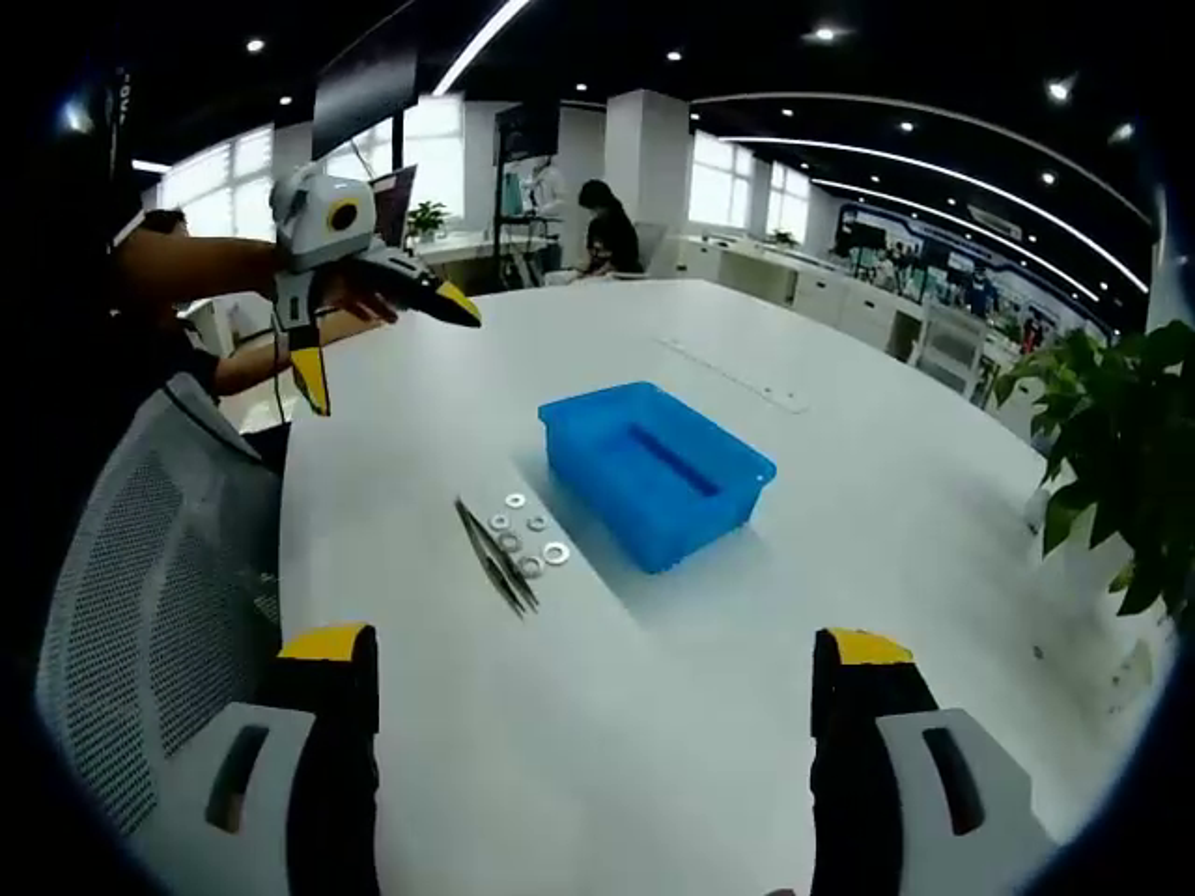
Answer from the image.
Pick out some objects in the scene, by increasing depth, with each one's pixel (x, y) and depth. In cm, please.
metal tweezers: [497, 564]; 25.7 cm
metal washer: [555, 553]; 27.0 cm
blue plastic bin: [667, 480]; 33.8 cm
computer monitor: [393, 193]; 74.4 cm
computer monitor: [525, 129]; 145.5 cm
green potted plant: [426, 219]; 251.3 cm
computer monitor: [863, 236]; 345.8 cm

